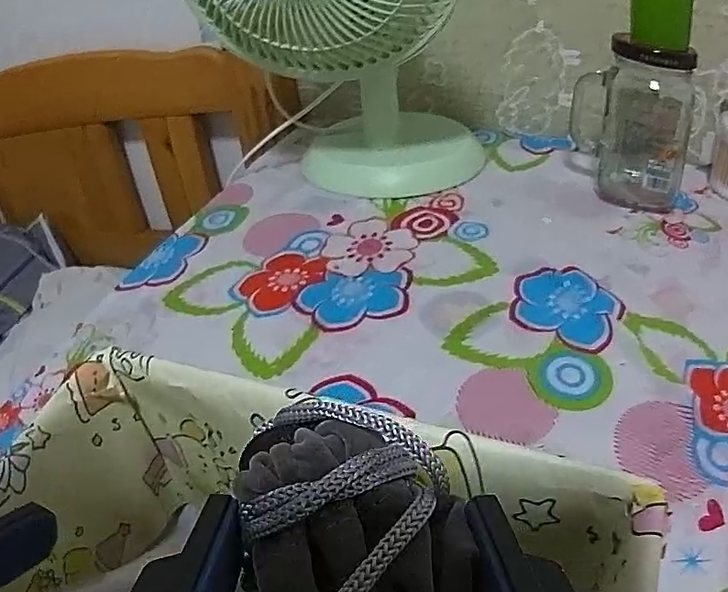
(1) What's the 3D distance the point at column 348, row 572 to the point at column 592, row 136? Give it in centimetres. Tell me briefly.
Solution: Approximately 54.6 centimetres.
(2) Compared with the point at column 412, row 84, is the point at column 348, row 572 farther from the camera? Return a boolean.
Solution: False
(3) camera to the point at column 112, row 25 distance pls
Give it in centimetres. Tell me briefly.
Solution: Estimated at 64.6 centimetres.
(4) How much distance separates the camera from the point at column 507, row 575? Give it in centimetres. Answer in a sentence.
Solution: The depth is 8.3 centimetres.
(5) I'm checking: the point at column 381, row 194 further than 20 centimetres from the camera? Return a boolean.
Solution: True
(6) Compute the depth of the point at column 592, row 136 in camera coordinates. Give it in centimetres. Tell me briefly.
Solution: Maybe 53.3 centimetres.
